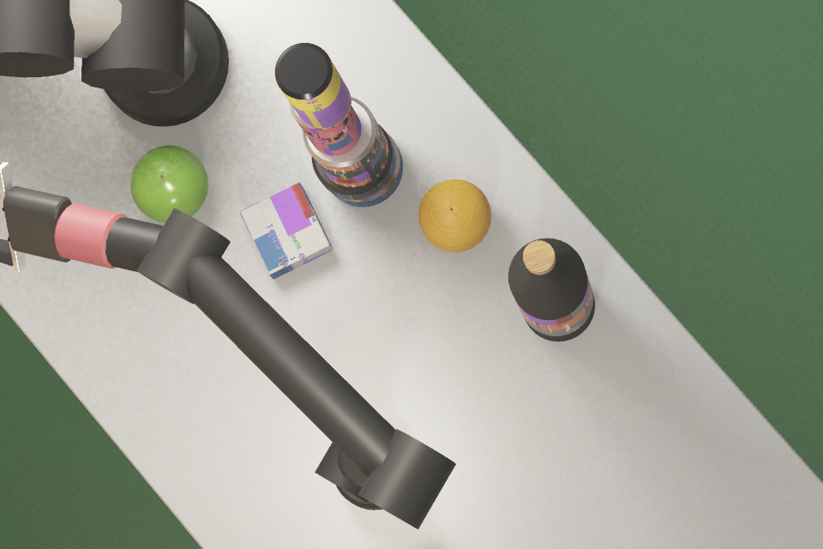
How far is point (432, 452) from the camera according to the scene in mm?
2432

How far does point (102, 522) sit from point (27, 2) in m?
1.254

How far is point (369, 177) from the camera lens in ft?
9.409

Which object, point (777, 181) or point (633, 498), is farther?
point (777, 181)

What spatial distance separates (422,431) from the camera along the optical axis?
9.556 feet

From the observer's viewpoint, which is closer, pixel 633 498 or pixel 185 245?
pixel 185 245

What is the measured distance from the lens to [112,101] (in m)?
2.977

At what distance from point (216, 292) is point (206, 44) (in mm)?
518

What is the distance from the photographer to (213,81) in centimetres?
296.4

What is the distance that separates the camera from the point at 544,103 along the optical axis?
12.648ft

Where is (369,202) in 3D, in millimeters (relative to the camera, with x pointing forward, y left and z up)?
(2936, 45, 75)

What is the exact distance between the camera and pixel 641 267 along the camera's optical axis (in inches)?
149.69

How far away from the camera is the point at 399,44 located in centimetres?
298.4

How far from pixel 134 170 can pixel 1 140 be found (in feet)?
0.577

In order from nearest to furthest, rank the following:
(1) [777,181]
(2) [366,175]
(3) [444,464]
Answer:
(3) [444,464]
(2) [366,175]
(1) [777,181]

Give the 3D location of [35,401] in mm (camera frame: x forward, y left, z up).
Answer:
(3867, 520, -175)

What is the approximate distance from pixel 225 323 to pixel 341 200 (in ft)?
1.487
